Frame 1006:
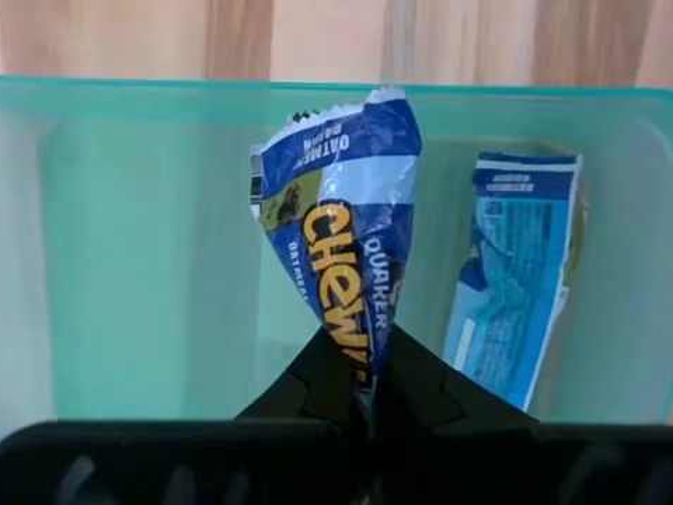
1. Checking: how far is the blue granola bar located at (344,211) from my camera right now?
80 millimetres
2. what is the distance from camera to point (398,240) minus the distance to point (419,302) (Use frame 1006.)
-113 millimetres
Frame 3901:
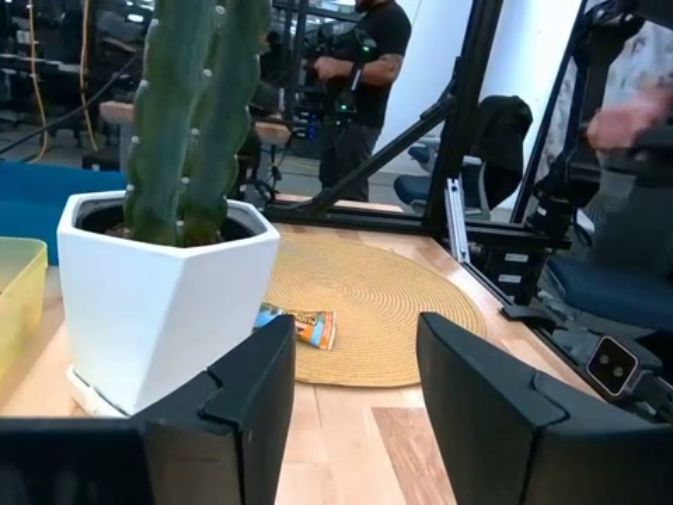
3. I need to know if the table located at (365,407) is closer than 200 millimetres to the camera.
no
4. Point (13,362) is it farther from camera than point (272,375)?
yes
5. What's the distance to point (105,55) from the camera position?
3454 millimetres
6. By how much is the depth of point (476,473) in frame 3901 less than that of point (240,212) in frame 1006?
126 millimetres
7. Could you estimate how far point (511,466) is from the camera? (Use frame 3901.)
66 millimetres
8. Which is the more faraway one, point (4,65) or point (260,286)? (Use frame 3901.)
point (4,65)
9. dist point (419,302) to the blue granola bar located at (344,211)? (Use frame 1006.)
122 millimetres
